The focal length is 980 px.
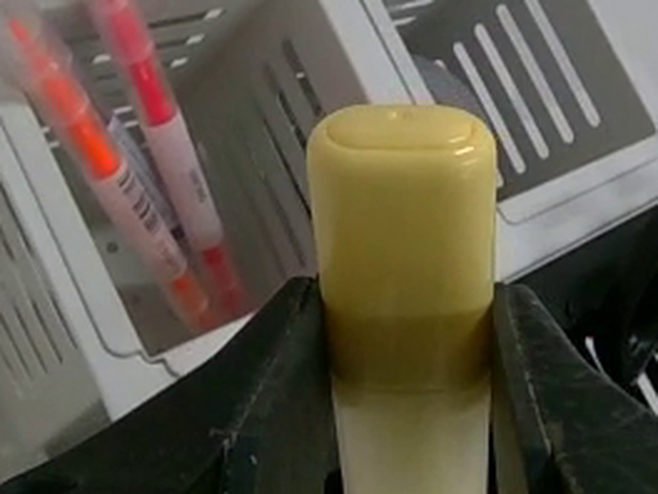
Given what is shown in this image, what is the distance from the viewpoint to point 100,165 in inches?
8.36

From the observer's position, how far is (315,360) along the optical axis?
4.73 inches

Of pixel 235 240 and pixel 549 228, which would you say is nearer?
pixel 549 228

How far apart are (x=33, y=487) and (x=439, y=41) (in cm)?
27.1

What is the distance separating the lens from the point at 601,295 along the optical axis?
240mm

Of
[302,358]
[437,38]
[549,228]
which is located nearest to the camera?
[302,358]

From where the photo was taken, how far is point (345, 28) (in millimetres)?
232

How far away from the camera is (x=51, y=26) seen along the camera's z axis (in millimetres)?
191

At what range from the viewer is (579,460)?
0.079 m

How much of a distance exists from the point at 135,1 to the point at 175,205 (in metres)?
0.059

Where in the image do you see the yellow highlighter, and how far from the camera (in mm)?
[405,330], 128 mm

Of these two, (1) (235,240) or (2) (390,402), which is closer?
(2) (390,402)

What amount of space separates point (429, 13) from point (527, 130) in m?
0.051

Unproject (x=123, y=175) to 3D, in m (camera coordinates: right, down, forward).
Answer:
(-0.044, -0.016, 0.218)

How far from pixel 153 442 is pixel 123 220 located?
0.477 feet

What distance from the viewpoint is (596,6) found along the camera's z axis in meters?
0.281

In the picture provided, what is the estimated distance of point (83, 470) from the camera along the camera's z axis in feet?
0.269

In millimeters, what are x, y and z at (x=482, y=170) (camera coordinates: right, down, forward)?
(19, -9, 118)
